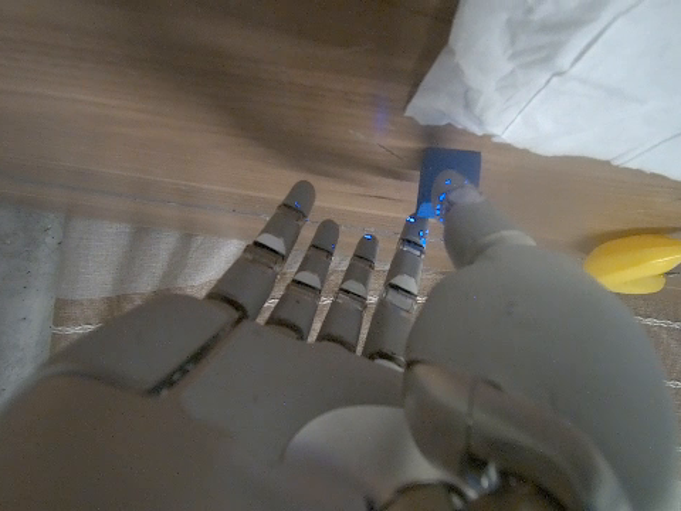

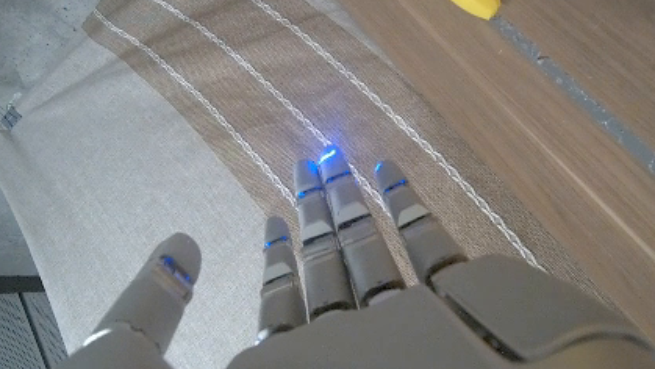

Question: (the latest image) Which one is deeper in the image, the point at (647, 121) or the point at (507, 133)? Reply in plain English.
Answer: It's the point at (507, 133).

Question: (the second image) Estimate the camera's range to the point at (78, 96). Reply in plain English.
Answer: That's 84.7 cm.

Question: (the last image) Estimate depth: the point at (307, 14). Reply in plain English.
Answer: Somewhere near 69.1 cm.

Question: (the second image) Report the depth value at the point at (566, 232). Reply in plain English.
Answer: Around 43.6 cm.

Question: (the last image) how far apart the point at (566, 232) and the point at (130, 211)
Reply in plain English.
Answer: Roughly 74.6 cm.

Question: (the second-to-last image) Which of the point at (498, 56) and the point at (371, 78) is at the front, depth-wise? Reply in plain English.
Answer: That's the point at (498, 56).

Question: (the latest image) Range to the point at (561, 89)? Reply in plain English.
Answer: About 29.0 cm.

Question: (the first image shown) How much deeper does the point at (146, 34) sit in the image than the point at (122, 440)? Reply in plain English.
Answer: 5.7 cm farther.

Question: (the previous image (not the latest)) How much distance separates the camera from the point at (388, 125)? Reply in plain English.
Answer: It's about 13.6 cm away.

